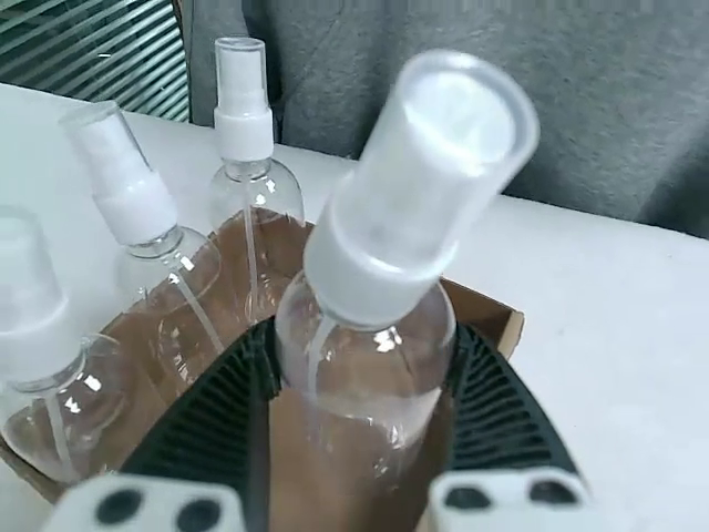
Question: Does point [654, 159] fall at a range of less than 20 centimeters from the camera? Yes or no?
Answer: no

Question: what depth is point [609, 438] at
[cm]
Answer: About 24.6 centimeters from the camera.

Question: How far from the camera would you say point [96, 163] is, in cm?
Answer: The camera is 15.0 centimeters from point [96, 163].

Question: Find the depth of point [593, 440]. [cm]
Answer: Looks like 24.5 centimeters.

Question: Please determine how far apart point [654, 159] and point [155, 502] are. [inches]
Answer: They're about 13.5 inches apart.

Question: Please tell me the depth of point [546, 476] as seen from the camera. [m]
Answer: The depth is 0.079 meters.

